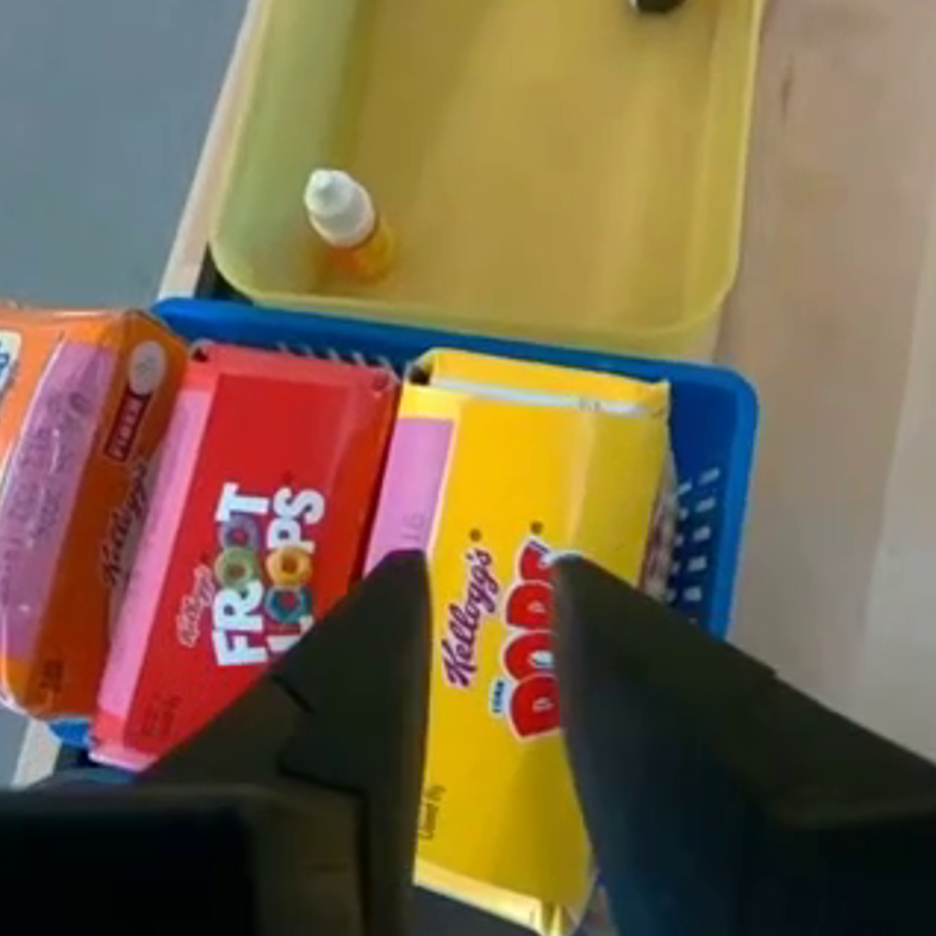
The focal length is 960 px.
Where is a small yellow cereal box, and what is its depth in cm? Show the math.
Pixel: (528, 451)
Endpoints: (450, 892), (542, 367)
Size in the image = sqrt((542 - 450)**2 + (892 - 367)**2) = 533 px
Real size ~ 8.0 cm
Distance = focal length * real size / size in the image = 960 * 8.0 / 533 = 14.4 cm
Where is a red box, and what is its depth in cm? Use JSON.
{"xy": [272, 448], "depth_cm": 15.5}
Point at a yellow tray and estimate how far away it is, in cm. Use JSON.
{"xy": [534, 113], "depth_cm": 30.2}
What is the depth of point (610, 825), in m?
0.084
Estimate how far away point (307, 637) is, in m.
0.083
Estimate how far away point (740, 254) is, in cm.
27.8
